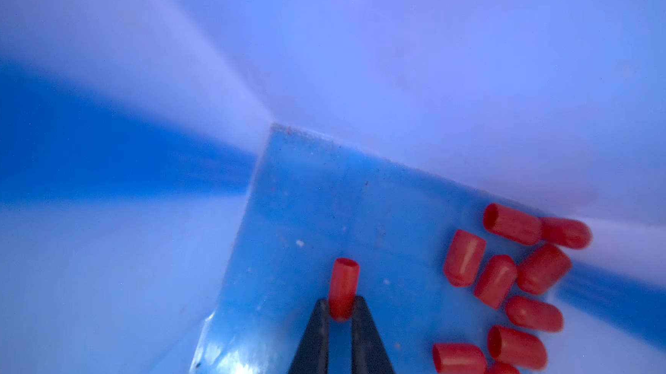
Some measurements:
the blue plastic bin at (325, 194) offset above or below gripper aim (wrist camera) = 1.2 inches up
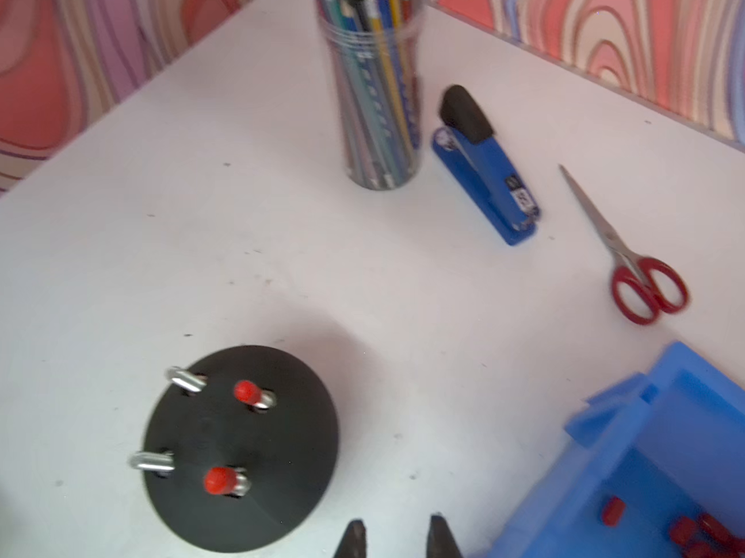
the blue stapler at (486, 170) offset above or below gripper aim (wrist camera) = 1.6 inches up
